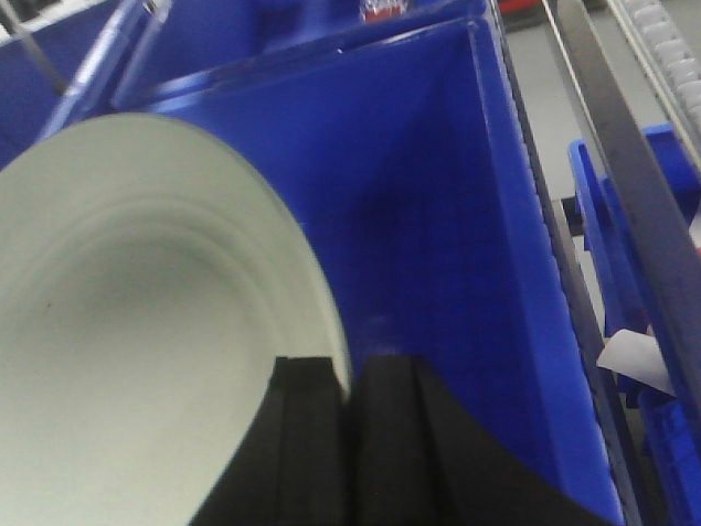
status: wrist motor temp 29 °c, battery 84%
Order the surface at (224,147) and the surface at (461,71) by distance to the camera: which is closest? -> The surface at (224,147), it seems.
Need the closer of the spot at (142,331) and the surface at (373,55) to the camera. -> The spot at (142,331).
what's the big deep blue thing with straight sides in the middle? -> a blue plastic bin
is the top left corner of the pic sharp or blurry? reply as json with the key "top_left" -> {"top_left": "blurry"}
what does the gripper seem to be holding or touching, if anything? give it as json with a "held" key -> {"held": "a pale, round, plate-like object"}
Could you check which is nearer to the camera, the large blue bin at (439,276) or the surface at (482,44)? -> The surface at (482,44).
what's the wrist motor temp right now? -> 29 °c
